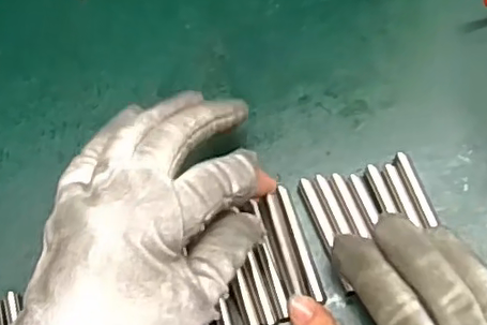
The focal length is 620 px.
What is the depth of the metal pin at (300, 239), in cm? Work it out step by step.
Edge pixels: (279, 187), (321, 304)
Actual span: about 6.1 cm
Span in the image = sqrt((321 - 279)^2 + (304 - 187)^2) = 124 px
Depth = focal length * actual span / span in the image = 620 * 6.1 / 124 = 30.5 cm
